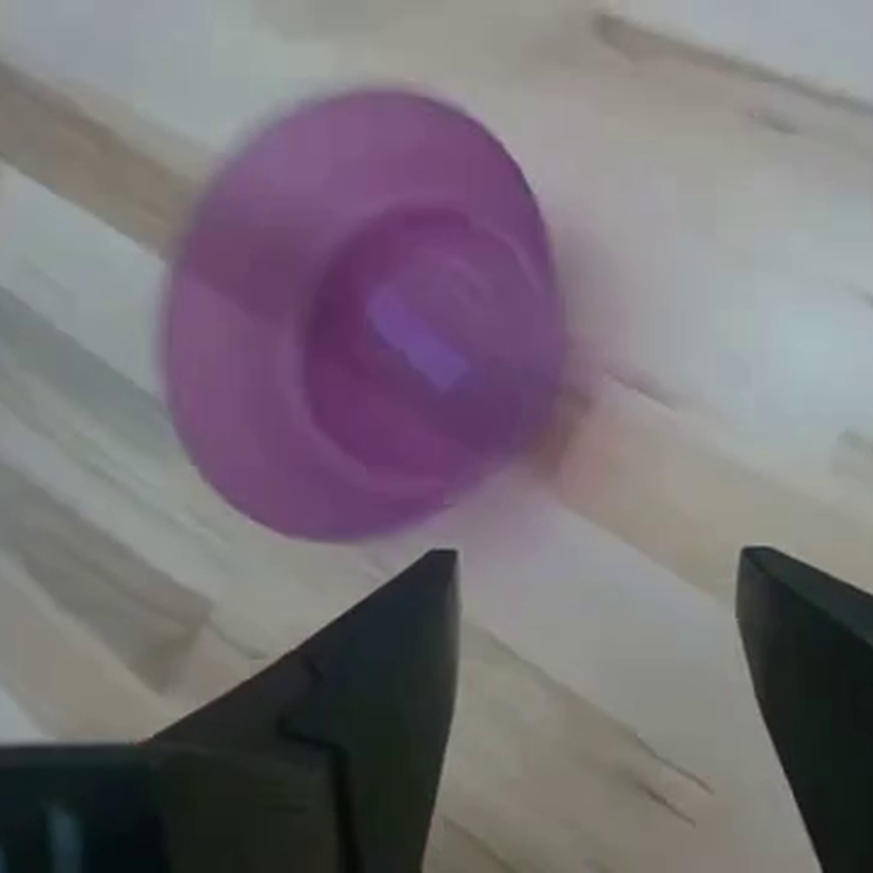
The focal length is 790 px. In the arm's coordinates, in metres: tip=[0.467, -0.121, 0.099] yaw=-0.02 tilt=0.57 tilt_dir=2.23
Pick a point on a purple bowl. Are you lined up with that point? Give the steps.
Purple bowl: pixel (362, 306)
Going straight down, the gripper lands at: (717, 538)
Offset right in the picture ≈ -0.112 m
Offset up in the picture ≈ 0.073 m
Picture right, in the arm's axes = (cos(yaw), sin(yaw)) = (cos(-0.02), sin(-0.02)) = (1.000, -0.020)
Picture up, in the arm's axes = (-sin(yaw), cos(yaw)) = (0.020, 1.000)
Move = offset right × picture right + offset up × picture up = -0.112 × (1.000, -0.020) + 0.073 × (0.020, 1.000) = (-0.111, 0.075) m
Target = tip + move = (0.467, -0.121) + (-0.111, 0.075) = (0.356, -0.046) m
Distance to move = √((-0.111)² + 0.075²) = 0.134 m
Lined up (within 0.02 m)? 0.134 ≥ 0.02, so no
